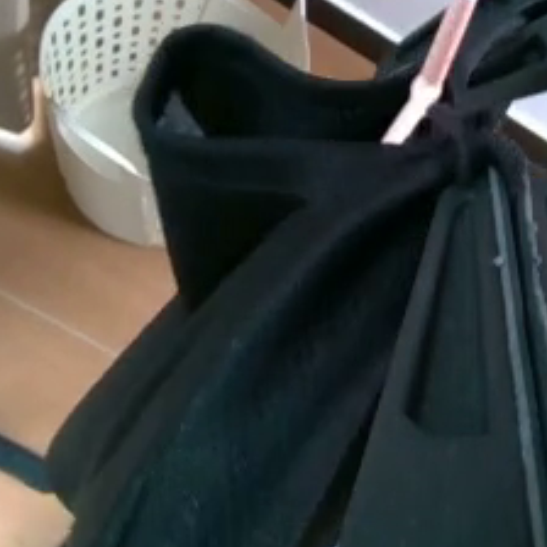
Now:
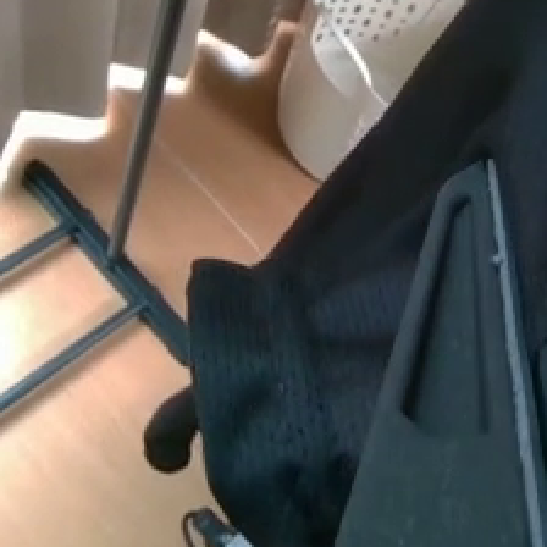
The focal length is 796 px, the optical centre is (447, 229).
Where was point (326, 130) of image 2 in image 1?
[115, 207]
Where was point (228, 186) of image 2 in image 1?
[36, 284]
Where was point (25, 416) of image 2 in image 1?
out of view
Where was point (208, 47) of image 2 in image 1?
out of view
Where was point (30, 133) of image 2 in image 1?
out of view
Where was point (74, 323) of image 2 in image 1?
out of view
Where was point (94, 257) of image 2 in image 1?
out of view
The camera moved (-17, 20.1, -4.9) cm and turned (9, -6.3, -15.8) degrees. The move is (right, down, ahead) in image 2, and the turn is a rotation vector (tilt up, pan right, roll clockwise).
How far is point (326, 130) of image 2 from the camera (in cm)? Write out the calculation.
Match in image 1: (115, 207)
Lens distortion: small
Without the rotation = (115, 207) rotated by (-9, 6.3, 15.8) degrees = (214, 255)
Disparity in y = 255 − 130 = 125 px
Pixels from centre = 255 − 229 = 26 px
Depth = (focal length × move down − pixels from centre × move ahead) ÷ disparity = (796 × 20.1 − 26 × (-4.9)) ÷ 125 = (15999.6 − (-127.4)) ÷ 125 = 16127 ÷ 125 = 129.0 cm
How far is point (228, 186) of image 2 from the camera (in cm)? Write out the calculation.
Match in image 1: (36, 284)
Lens distortion: small
Without the rotation = (36, 284) rotated by (-9, 6.3, 15.8) degrees = (120, 305)
Disparity in y = 305 − 186 = 119 px
Pixels from centre = 305 − 229 = 76 px
Depth = (focal length × move down − pixels from centre × move ahead) ÷ disparity = (796 × 20.1 − 76 × (-4.9)) ÷ 119 = (15999.6 − (-372.4)) ÷ 119 = 16372 ÷ 119 = 137.6 cm
